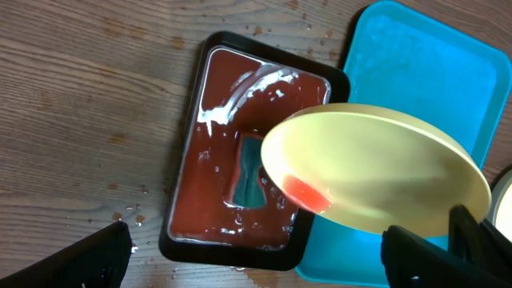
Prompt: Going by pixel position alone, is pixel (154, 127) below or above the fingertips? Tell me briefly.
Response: Pixel (154, 127) appears above the fingertips in the frame.

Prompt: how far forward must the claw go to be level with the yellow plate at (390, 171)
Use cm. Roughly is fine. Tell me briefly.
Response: Looks like 12 centimetres.

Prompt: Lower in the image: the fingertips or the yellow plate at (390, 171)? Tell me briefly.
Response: In the image, the fingertips appear lower than the yellow plate at (390, 171).

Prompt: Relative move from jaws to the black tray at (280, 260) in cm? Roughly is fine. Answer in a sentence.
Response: Travel 3 centimetres right, 24 centimetres down and 19 centimetres forward.

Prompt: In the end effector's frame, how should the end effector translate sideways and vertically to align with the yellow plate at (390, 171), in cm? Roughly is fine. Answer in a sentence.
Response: To center the yellow plate at (390, 171) on the tool axis, the gripper moves 11 centimetres right and 5 centimetres down.

